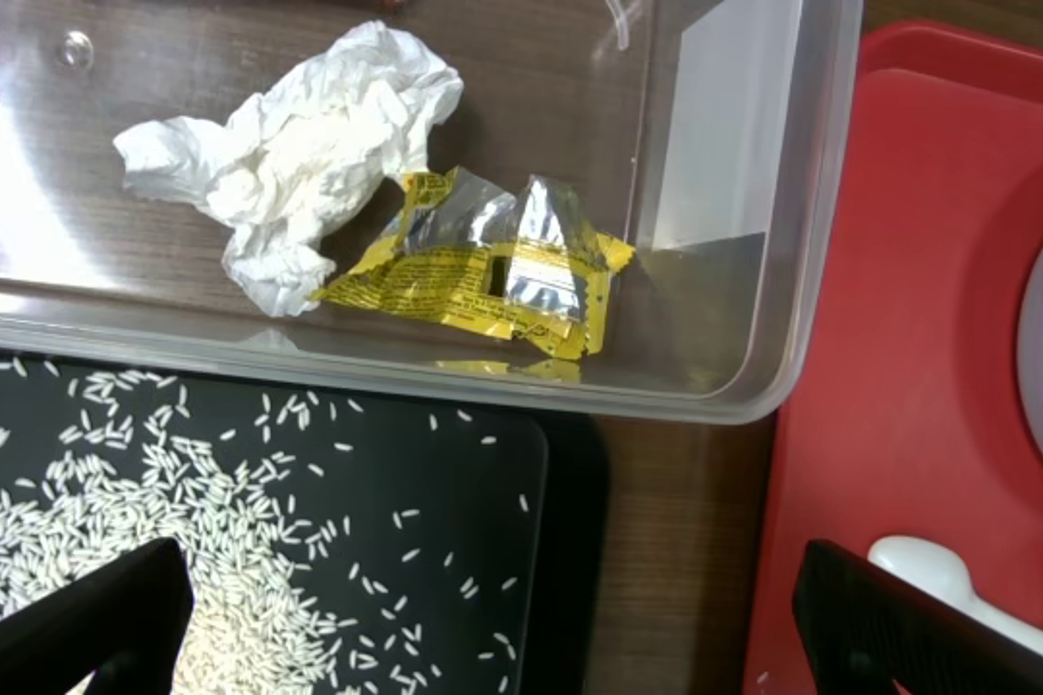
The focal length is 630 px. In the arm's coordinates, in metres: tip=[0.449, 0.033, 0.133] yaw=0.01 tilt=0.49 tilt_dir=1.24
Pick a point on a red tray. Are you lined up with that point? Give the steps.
Red tray: pixel (984, 114)
Going straight down, the gripper lands at: (428, 443)
Gap right in the picture ≈ 0.250 m
Gap up in the picture ≈ 0.144 m
Picture right, in the arm's axes = (cos(yaw), sin(yaw)) = (cos(0.01), sin(0.01)) = (1.000, 0.010)
Picture up, in the arm's axes = (-sin(yaw), cos(yaw)) = (-0.010, 1.000)
Move = gap right * picture right + gap up * picture up = 0.250 * (1.000, 0.010) + 0.144 * (-0.010, 1.000) = (0.249, 0.146) m
Target = tip + move = (0.449, 0.033) + (0.249, 0.146) = (0.698, 0.179) m
Length of the move = sqrt(0.249^2 + 0.146^2) = 0.289 m
Lined up (within 0.02 m)? 0.289 >= 0.02, so no
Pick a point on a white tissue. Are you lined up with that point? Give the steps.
White tissue: pixel (279, 172)
Going straight down, the gripper lands at: (428, 443)
Gap right in the picture ≈ -0.049 m
Gap up in the picture ≈ 0.088 m
Picture right, in the arm's axes = (cos(yaw), sin(yaw)) = (cos(0.01), sin(0.01)) = (1.000, 0.010)
Picture up, in the arm's axes = (-sin(yaw), cos(yaw)) = (-0.010, 1.000)
Move = gap right * picture right + gap up * picture up = -0.049 * (1.000, 0.010) + 0.088 * (-0.010, 1.000) = (-0.050, 0.088) m
Target = tip + move = (0.449, 0.033) + (-0.050, 0.088) = (0.399, 0.121) m
Length of the move = sqrt((-0.050)^2 + 0.088^2) = 0.101 m
Lined up (within 0.02 m)? 0.101 >= 0.02, so no
